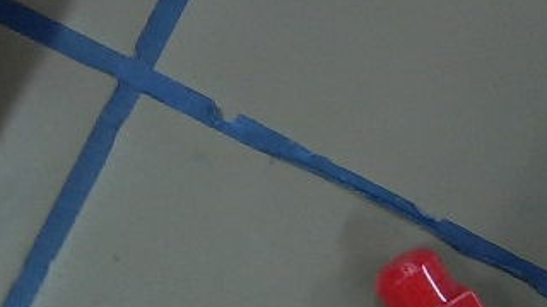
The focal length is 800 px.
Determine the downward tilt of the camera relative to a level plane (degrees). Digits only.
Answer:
87
